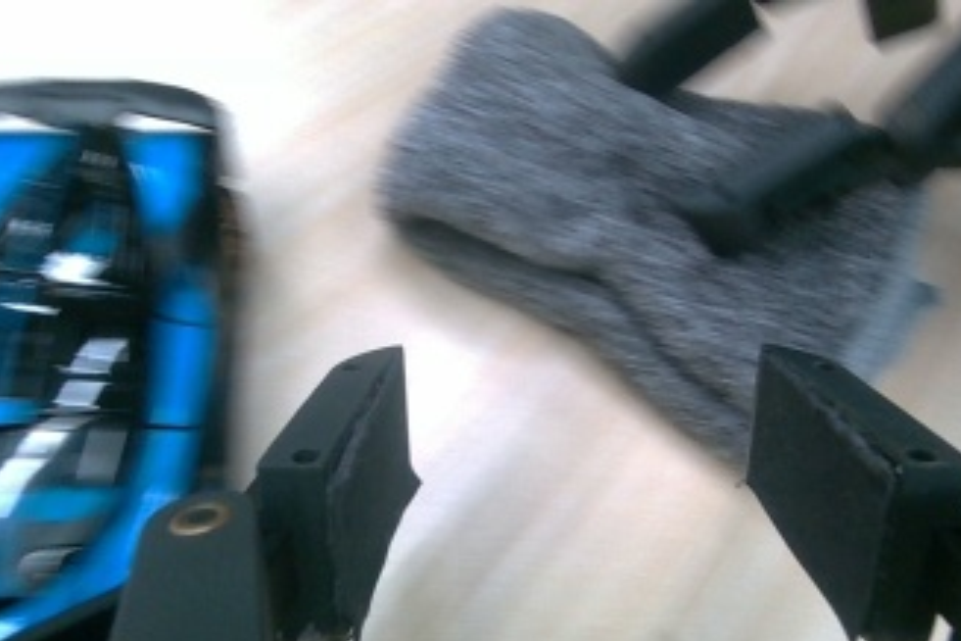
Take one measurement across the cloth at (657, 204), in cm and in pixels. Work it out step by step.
Real size ≈ 14.2 cm
Edge pixels: (446, 62), (885, 358)
Size in the image = √((885 − 446)² + (358 − 62)²) = 529 px
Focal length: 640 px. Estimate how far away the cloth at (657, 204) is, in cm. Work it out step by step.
Distance from the camera = focal length × real size ÷ size in the image = 640 × 14.2 ÷ 529 = 17.2 cm
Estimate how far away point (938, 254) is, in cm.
21.6
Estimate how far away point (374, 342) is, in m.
0.169
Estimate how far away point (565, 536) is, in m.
0.151
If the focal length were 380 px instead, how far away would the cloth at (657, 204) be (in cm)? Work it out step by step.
Distance from the camera = focal length × real size ÷ size in the image = 380 × 14.2 ÷ 529 = 10.2 cm
